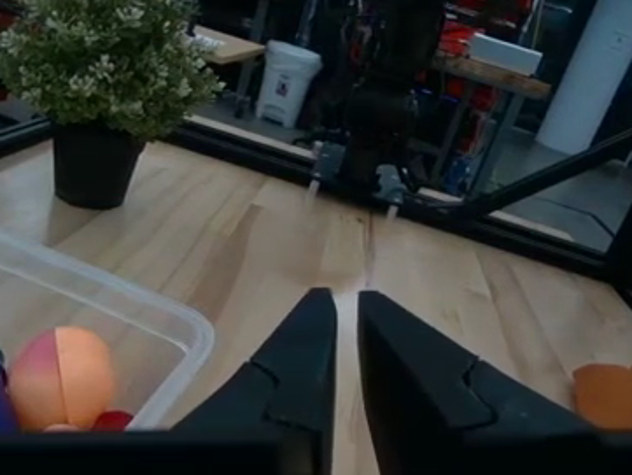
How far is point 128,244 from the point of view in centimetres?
50.1

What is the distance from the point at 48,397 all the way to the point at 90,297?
12.9cm

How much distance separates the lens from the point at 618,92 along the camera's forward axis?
5.350 meters

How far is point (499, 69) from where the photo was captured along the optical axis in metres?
2.746

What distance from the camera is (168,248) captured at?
0.517 meters

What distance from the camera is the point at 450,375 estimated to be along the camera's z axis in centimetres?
7.1

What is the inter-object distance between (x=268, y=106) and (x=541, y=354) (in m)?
4.632

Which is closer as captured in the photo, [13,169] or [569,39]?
[13,169]

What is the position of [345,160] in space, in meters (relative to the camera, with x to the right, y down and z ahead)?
(0.040, -0.105, 0.773)

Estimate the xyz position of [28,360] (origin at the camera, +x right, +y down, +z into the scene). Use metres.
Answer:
(-0.138, 0.059, 0.267)

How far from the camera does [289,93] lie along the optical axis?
16.088 ft

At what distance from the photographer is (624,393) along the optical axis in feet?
1.496

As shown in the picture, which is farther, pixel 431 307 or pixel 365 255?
pixel 365 255

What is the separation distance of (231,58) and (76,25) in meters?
2.073

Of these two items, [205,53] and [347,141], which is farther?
[347,141]

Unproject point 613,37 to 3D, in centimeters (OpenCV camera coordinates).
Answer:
(273.1, -183.7, 522.8)

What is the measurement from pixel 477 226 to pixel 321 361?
0.765 m

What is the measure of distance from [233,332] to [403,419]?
1.067ft

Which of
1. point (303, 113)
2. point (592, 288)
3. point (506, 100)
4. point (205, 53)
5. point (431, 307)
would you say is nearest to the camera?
point (205, 53)

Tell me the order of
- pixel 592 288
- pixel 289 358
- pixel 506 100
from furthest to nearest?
pixel 506 100 → pixel 592 288 → pixel 289 358

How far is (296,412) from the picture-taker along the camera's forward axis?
0.062m

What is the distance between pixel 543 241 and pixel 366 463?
2.002 feet

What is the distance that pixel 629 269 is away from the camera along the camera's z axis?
81.1 cm
